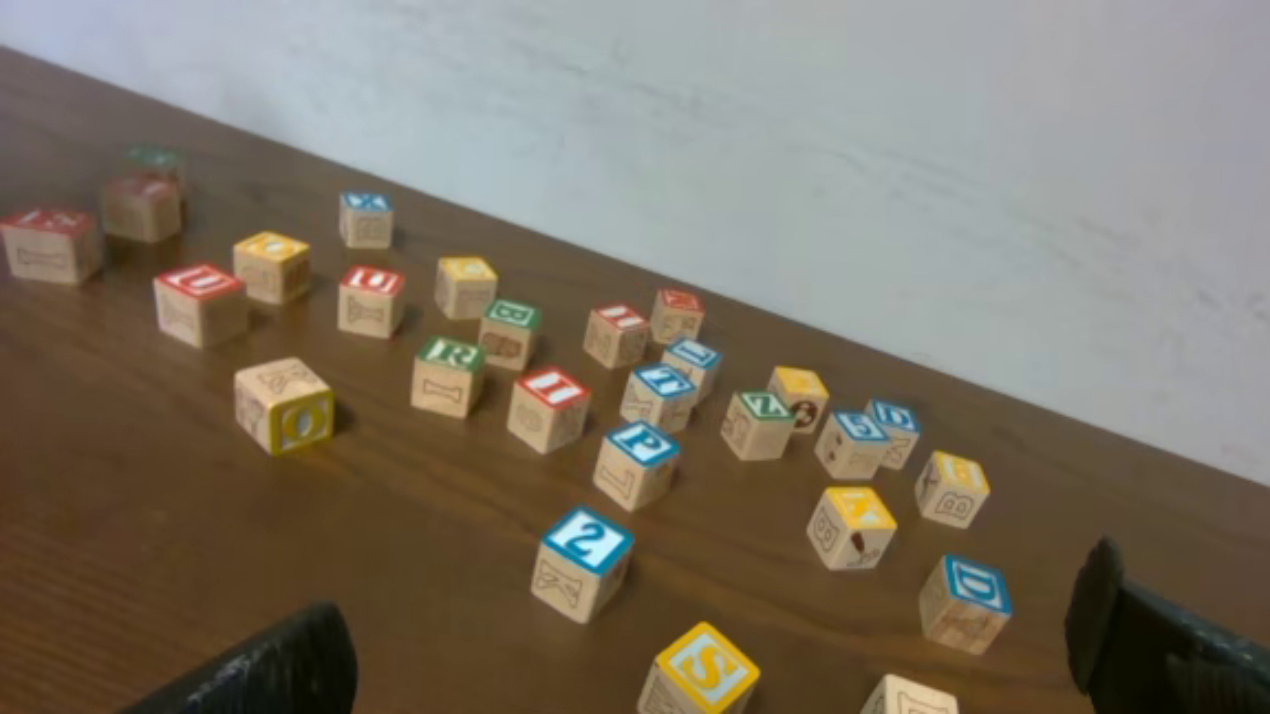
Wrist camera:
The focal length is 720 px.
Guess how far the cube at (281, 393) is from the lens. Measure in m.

Close to 0.317 m.

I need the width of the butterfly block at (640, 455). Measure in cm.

It's about 4.0 cm across.

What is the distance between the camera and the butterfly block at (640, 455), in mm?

The camera is 349 mm from the butterfly block at (640, 455).

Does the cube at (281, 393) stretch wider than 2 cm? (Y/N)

Y

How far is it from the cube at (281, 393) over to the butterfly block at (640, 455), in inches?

Around 6.4 in.

